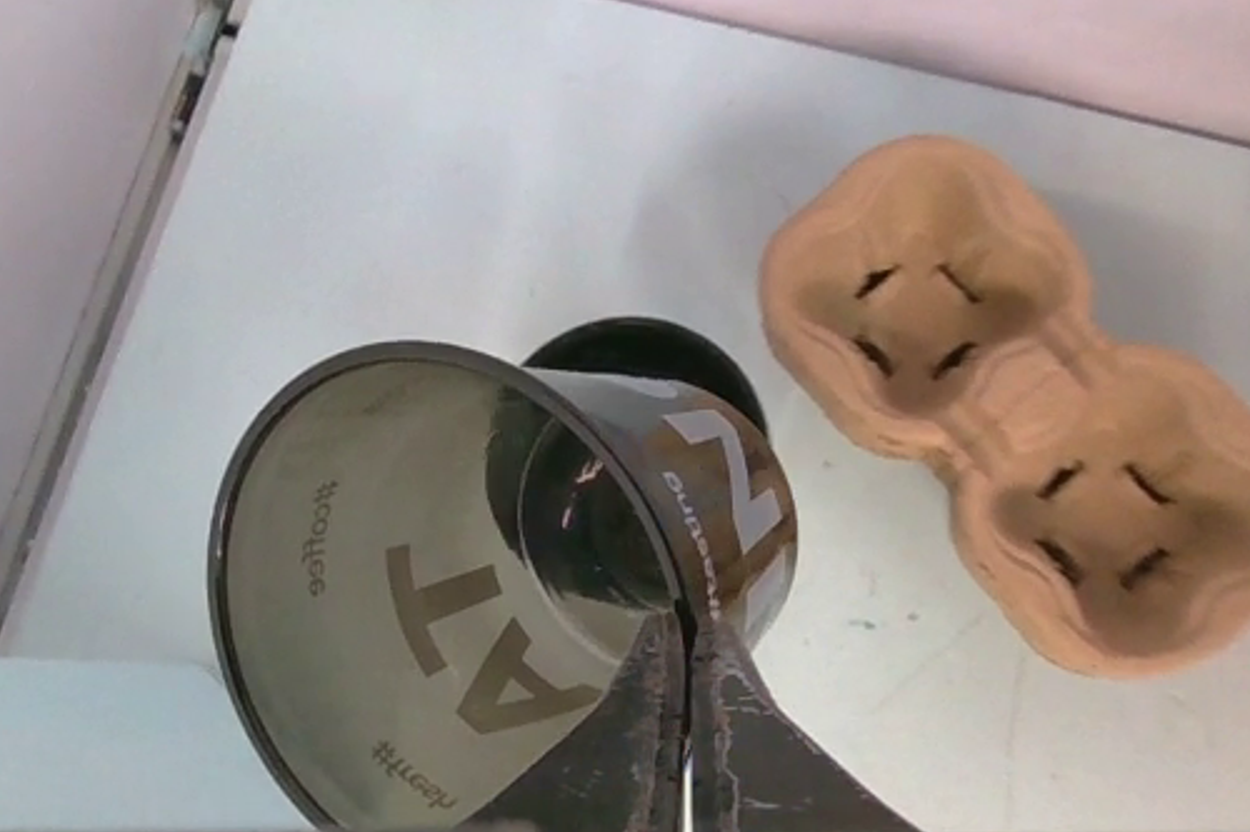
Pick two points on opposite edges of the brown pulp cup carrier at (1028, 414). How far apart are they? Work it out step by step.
True size ~ 21.4 cm
Edges: (815, 201), (1243, 629)
Apparent size = sqrt((1243 - 815)**2 + (629 - 201)**2) = 605 px
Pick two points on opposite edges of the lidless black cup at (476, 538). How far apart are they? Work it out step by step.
True size ~ 8.9 cm
Edges: (230, 690), (709, 396)
Apparent size = sqrt((709 - 230)**2 + (690 - 396)**2) = 562 px
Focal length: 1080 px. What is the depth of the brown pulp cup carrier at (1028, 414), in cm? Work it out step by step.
Distance from the camera = focal length * true size / apparent size = 1080 * 21.4 / 605 = 38.2 cm
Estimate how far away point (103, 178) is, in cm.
52.3
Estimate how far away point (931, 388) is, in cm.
42.1
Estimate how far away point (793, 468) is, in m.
0.466
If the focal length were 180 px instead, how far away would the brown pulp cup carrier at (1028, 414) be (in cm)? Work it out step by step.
Distance from the camera = focal length * true size / apparent size = 180 * 21.4 / 605 = 6.4 cm
